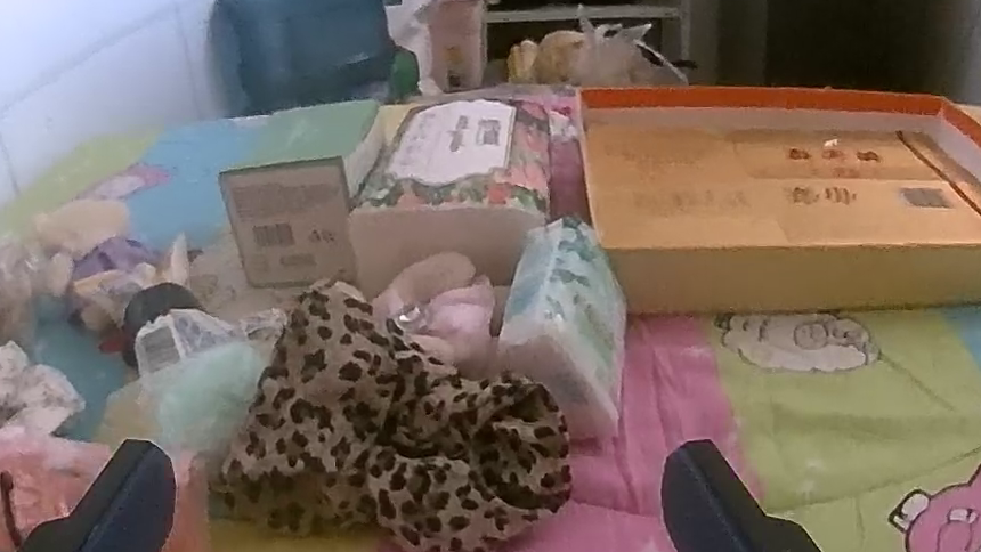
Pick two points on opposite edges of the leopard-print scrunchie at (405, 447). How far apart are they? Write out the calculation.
Physical size ≈ 9.4 cm
Opposite edges: (256, 385), (532, 530)
Size in pixels = √((532 − 256)² + (530 − 385)²) = 312 px
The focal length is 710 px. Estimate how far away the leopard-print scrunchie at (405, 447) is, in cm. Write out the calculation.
Depth = focal length × physical size ÷ size in pixels = 710 × 9.4 ÷ 312 = 21.4 cm
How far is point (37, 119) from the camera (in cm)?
59.9
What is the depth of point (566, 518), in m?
0.212
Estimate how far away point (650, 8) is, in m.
1.895
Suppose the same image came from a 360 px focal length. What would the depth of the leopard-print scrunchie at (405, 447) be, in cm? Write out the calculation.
Depth = focal length × physical size ÷ size in pixels = 360 × 9.4 ÷ 312 = 10.8 cm
